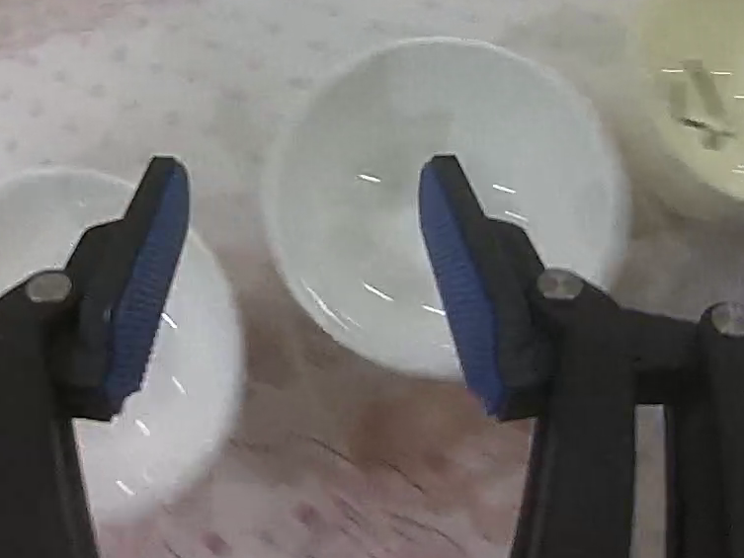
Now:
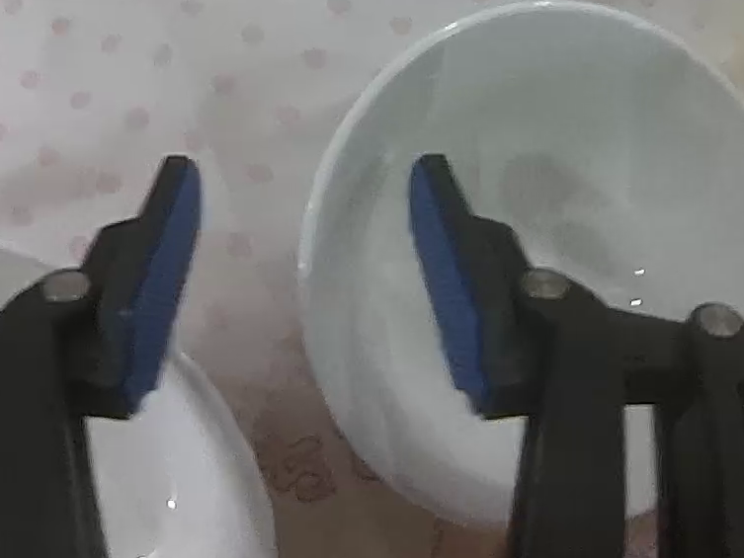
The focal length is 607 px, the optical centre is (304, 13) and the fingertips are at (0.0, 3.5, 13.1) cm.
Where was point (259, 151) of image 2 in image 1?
[256, 143]
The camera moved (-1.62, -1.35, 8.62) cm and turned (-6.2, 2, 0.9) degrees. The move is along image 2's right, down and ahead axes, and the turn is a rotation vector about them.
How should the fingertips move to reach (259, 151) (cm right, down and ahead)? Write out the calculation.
Same point in image 1: (256, 143)
Lens distortion: small
With the camera's turn undone = (256, 143) rotated by (6.2, -2, -0.9) degrees = (237, 77)
Shift in y = 77 - 151 = -74 px
Pixels from centre = 77 - 13 = 64 px
Depth = (focal length * move down - pixels from centre * move ahead) / shift = (607 * (-1.35) - 64 * 8.62) / (-74) = (-819.45 - 551.68) / (-74) = -1371.13 / (-74) = 18.5 cm
Right of the camera = (x - centre x) * depth / focal length = (259 - 304) * 18.5 / 607 = -1.4 cm
Down from the camera = (y - centre y) * depth / focal length = (151 - 13) * 18.5 / 607 = 4.2 cm
Offset = (right, down, depth) - fingertips = (-1.4, 4.2, 18.5) - (0.0, 3.5, 13.1) = (-1.4, 0.7, 5.4) cm
If I closed now, would that point be between the fingertips? no
